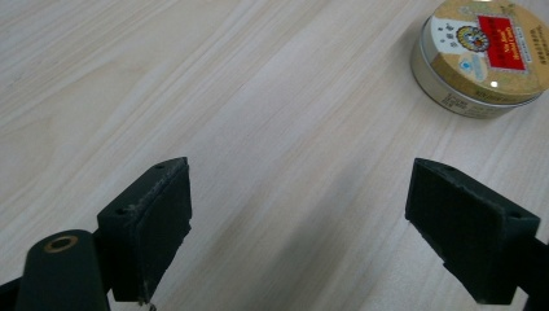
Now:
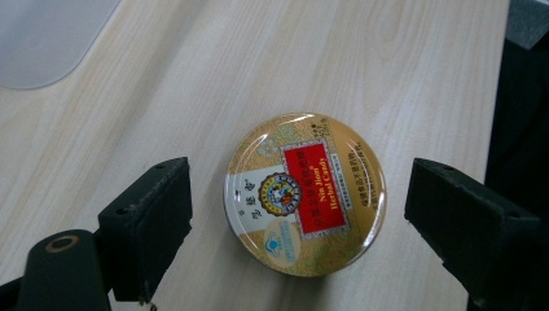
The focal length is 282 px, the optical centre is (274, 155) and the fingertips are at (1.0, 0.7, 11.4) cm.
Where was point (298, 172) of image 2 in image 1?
[488, 30]
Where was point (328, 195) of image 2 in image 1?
[511, 49]
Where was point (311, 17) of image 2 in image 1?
out of view
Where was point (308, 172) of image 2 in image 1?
[496, 32]
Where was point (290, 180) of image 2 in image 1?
[481, 33]
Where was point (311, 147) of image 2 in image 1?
[499, 18]
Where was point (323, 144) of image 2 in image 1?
[509, 19]
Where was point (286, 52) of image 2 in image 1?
out of view
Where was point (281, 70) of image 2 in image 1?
out of view
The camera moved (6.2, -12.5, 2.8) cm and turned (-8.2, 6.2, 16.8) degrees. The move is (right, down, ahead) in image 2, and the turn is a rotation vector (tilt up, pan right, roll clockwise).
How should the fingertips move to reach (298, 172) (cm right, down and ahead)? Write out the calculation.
In image 1: (488, 30)
Lens distortion: small
Corrected for the turn = (488, 30) rotated by (8.2, -6.2, -16.8) degrees = (410, -66)
Disparity in y = -66 - 172 = -238 px
Pixels from centre = -66 - 155 = -221 px
Depth = (focal length * move down - pixels from centre * move ahead) / disparity = (282 * (-12.5) - (-221) * 2.8) / (-238) = (-3525 - (-618.8)) / (-238) = -2906.2 / (-238) = 12.2 cm
Right of the camera = (x - centre x) * depth / focal length = (298 - 274) * 12.2 / 282 = 1.0 cm
Down from the camera = (y - centre y) * depth / focal length = (172 - 155) * 12.2 / 282 = 0.7 cm
From the fingertips = (right, down, depth) - fingertips = (1.0, 0.7, 12.2) - (1.0, 0.7, 11.4) = (0.0, 0.0, 0.8) cm
Between the fingers? maybe
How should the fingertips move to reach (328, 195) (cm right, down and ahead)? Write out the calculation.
In image 1: (511, 49)
Lens distortion: small
Corrected for the turn = (511, 49) rotated by (8.2, -6.2, -16.8) degrees = (435, -51)
Disparity in y = -51 - 195 = -246 px
Pixels from centre = -51 - 155 = -206 px
Depth = (focal length * move down - pixels from centre * move ahead) / disparity = (282 * (-12.5) - (-206) * 2.8) / (-246) = (-3525 - (-576.8)) / (-246) = -2948.2 / (-246) = 12.0 cm
Right of the camera = (x - centre x) * depth / focal length = (328 - 274) * 12.0 / 282 = 2.3 cm
Down from the camera = (y - centre y) * depth / focal length = (195 - 155) * 12.0 / 282 = 1.7 cm
From the fingertips = (right, down, depth) - fingertips = (2.3, 1.7, 12.0) - (1.0, 0.7, 11.4) = (1.3, 1.0, 0.6) cm
Between the fingers? maybe
